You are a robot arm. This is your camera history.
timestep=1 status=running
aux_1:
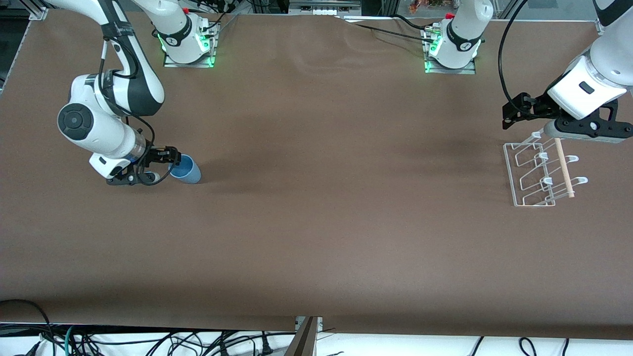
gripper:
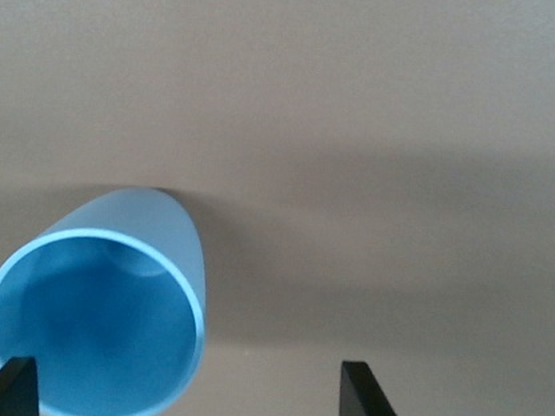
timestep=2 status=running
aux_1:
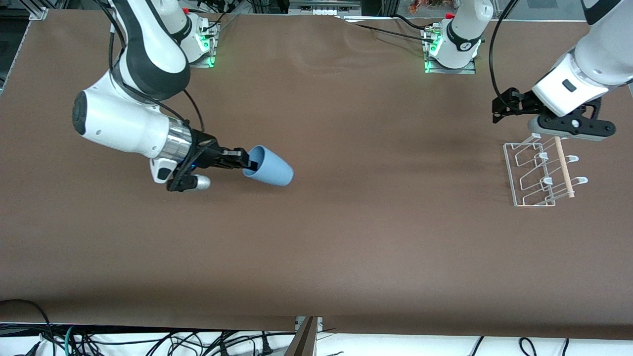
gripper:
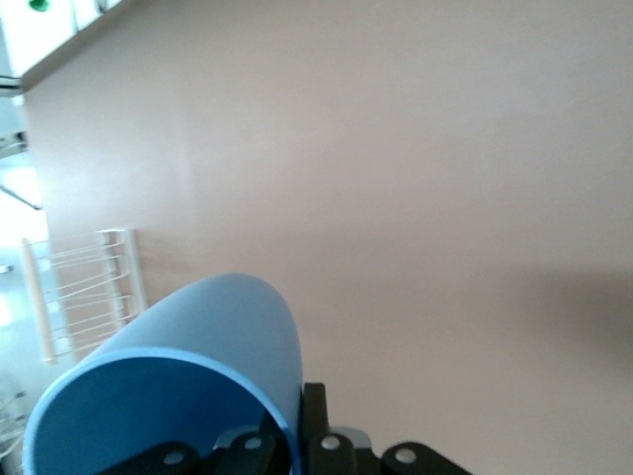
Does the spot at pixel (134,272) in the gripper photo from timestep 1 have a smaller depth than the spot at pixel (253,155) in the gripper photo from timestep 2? Yes.
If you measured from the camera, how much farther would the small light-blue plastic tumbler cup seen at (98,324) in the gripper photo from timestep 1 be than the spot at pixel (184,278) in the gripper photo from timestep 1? 2.3 inches.
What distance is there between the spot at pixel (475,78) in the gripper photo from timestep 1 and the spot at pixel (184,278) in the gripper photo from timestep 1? 7.1 inches.
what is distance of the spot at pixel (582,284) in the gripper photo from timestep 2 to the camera 14.5 inches.
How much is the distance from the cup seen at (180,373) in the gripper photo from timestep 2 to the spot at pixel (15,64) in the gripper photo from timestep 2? 52.5 inches.
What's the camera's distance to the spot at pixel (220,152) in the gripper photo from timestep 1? 10.5 inches.
